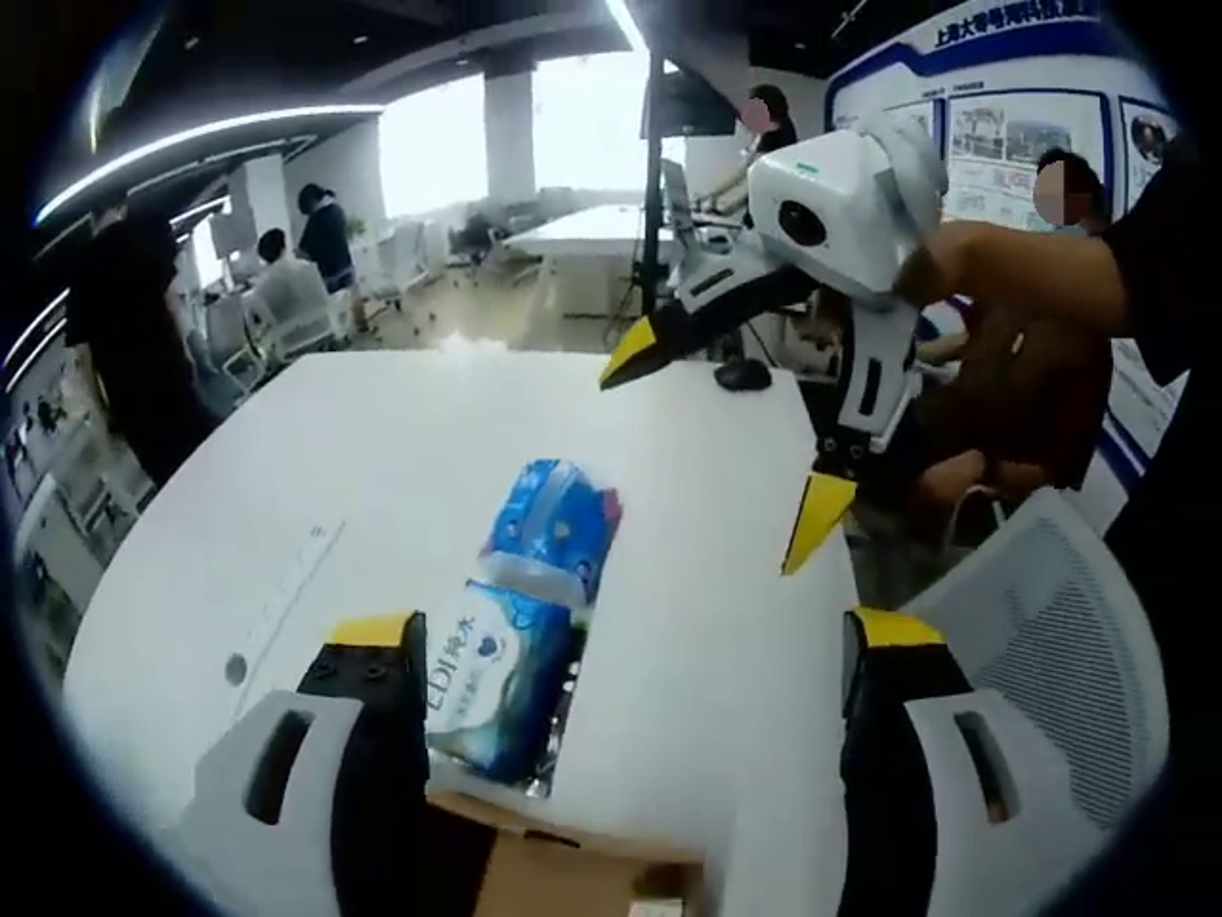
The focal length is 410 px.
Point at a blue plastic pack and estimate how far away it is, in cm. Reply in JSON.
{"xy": [558, 524], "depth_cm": 34.6}
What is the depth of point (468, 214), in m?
3.75
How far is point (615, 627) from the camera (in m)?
0.32
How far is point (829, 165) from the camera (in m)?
0.11
